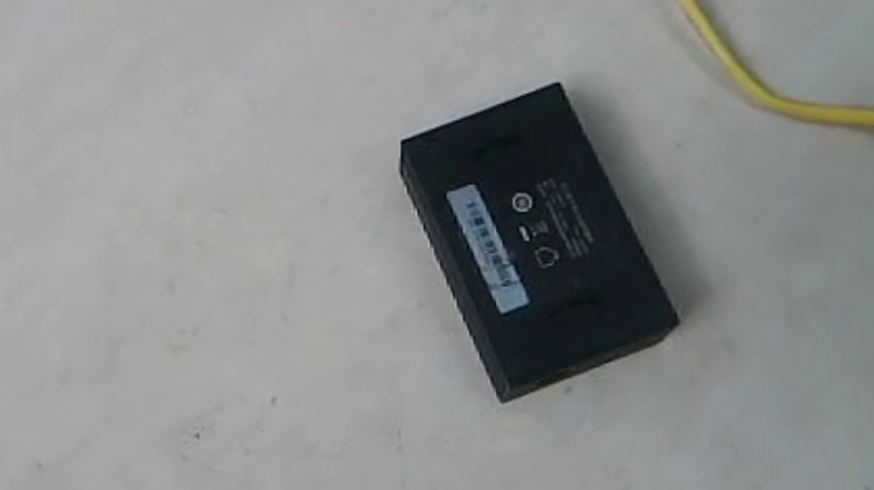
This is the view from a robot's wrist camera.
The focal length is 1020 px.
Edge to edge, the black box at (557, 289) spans 5.3 centimeters.
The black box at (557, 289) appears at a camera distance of 28.7 centimeters.
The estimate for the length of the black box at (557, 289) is 8.2 centimeters.
